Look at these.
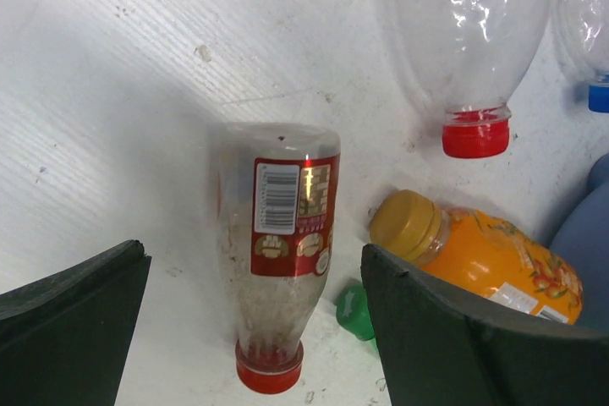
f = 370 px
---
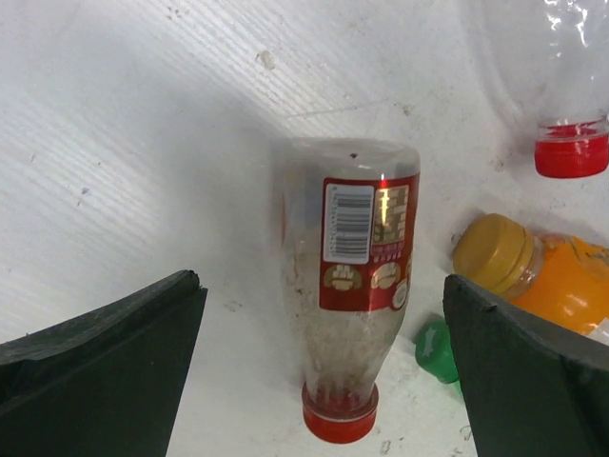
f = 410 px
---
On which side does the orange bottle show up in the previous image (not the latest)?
right
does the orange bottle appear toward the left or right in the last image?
right
